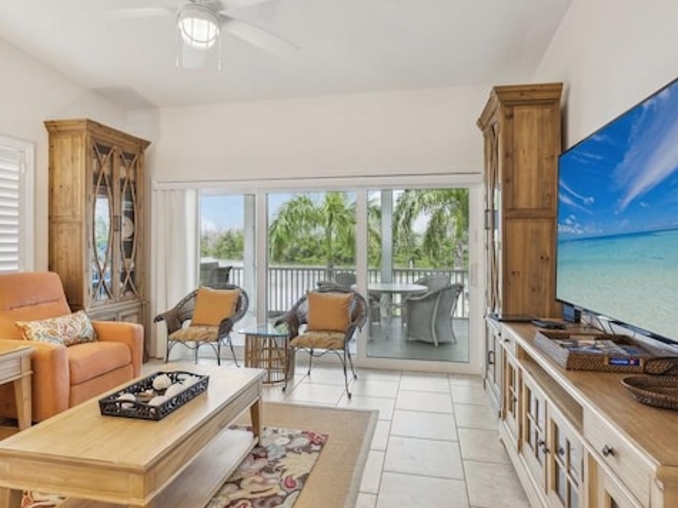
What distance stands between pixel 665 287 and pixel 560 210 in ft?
3.64

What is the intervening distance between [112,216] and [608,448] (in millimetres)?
4498

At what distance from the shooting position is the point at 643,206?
1.51 metres

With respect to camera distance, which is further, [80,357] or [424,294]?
[424,294]

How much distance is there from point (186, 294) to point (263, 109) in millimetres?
2280

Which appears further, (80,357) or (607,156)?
(80,357)

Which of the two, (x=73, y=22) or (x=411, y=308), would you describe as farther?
(x=411, y=308)

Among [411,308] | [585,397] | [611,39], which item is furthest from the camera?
[411,308]

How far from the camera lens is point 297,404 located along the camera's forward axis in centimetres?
341

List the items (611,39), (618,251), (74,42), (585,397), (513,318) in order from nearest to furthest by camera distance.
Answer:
(585,397)
(618,251)
(611,39)
(513,318)
(74,42)

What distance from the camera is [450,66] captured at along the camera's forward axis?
12.3 feet

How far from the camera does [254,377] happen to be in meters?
2.57

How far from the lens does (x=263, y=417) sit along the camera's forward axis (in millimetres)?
3020

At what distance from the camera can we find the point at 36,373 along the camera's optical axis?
2791 mm

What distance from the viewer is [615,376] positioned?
4.99 feet

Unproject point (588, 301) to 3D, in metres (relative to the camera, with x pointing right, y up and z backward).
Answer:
(1.22, -0.23, -2.04)

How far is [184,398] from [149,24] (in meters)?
2.77

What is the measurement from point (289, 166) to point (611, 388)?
12.3ft

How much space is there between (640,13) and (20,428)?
13.8 ft

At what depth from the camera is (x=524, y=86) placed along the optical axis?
290 cm

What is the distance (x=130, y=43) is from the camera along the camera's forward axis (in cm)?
348

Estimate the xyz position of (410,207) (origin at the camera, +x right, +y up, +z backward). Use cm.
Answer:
(75, 49, -441)

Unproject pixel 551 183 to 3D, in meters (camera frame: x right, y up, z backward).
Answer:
(1.48, 0.49, -2.91)
